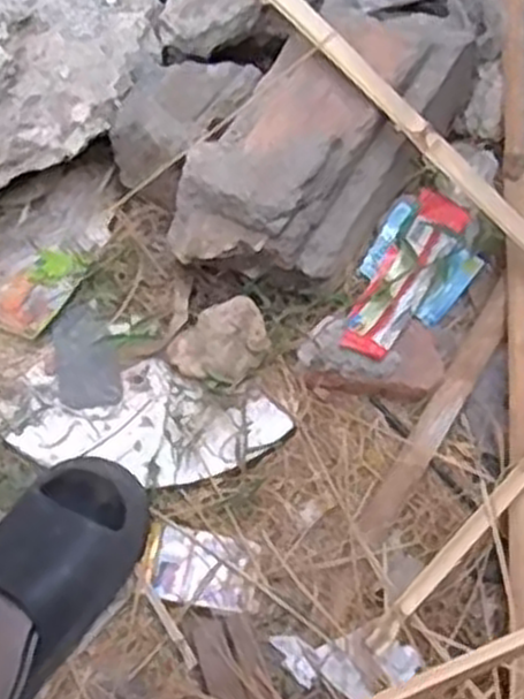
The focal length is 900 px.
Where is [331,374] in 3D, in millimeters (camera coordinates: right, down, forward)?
(67, 25, 866)

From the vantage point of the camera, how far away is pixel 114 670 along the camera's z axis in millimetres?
772

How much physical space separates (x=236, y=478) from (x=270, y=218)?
0.797 ft

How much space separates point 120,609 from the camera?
795 mm

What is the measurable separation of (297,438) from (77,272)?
10.91 inches

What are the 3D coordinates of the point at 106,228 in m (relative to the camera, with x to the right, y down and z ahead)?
(-0.162, -0.125, 0.970)

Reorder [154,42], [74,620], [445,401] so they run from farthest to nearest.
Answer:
[154,42] > [445,401] > [74,620]

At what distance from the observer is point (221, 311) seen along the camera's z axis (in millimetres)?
872

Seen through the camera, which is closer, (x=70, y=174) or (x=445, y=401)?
(x=445, y=401)

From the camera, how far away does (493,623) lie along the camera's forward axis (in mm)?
783

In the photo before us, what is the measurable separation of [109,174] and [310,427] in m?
0.342

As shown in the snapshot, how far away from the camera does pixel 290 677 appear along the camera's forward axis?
770 mm

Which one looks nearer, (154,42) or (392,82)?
(392,82)

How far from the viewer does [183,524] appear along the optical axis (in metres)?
0.831

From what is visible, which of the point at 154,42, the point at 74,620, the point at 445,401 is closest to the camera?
the point at 74,620

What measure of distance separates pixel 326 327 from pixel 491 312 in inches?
6.41

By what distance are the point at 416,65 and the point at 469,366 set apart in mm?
292

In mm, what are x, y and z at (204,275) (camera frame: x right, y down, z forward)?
(-57, -72, 913)

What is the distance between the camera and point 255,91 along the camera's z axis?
882 millimetres

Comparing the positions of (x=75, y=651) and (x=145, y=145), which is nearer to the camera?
(x=75, y=651)

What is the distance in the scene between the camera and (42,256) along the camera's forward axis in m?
0.947

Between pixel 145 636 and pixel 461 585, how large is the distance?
0.287 meters

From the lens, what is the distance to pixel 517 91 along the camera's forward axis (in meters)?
0.955
